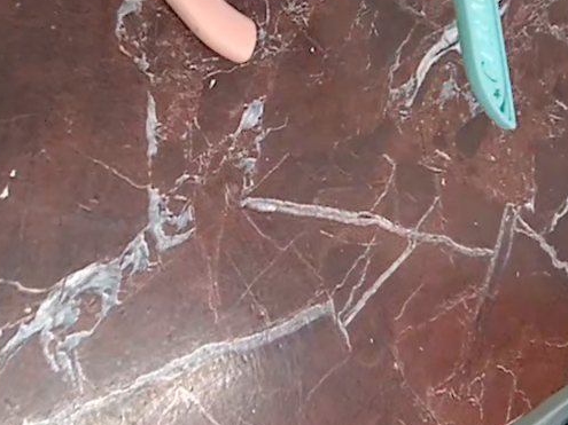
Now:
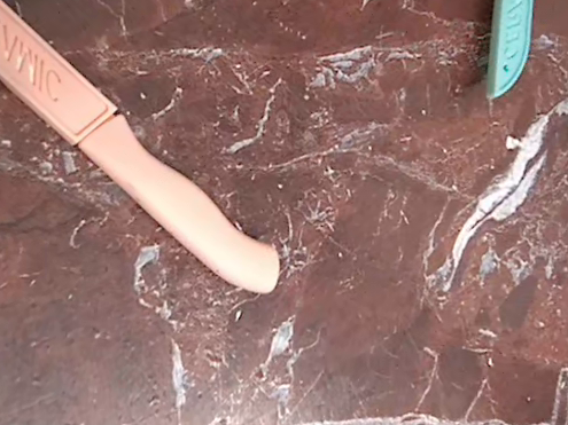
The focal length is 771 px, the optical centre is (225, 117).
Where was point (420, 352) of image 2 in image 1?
[379, 157]
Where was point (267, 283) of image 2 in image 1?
[244, 59]
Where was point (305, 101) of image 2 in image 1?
out of view
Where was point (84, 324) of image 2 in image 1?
[64, 56]
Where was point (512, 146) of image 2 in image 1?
out of view
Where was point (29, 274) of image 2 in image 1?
out of view
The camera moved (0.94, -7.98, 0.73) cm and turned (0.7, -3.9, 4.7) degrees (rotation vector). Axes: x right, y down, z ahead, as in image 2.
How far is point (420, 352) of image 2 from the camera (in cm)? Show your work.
Match in image 1: (379, 157)
Lens distortion: small, but non-square pixels can throw off triangulation
Depth ≈ 33.0 cm
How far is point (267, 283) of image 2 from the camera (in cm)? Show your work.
Match in image 1: (244, 59)
Lens distortion: small, but non-square pixels can throw off triangulation
Depth ≈ 28.9 cm
